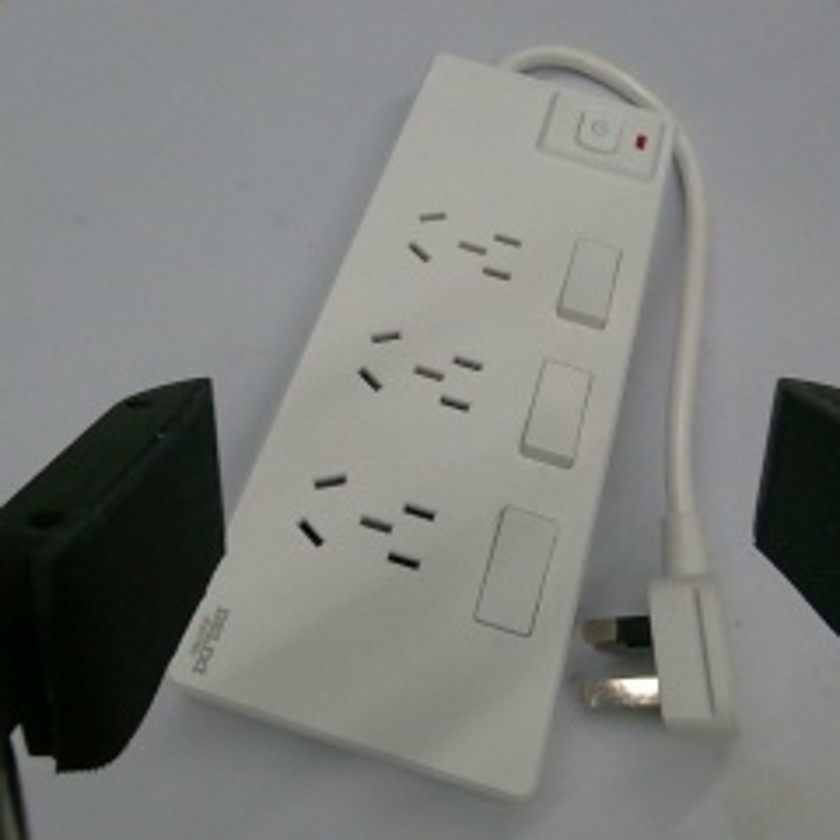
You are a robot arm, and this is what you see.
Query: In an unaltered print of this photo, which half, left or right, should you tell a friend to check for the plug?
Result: right
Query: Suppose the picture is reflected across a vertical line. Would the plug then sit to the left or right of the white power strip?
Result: left
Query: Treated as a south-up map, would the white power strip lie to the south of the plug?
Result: yes
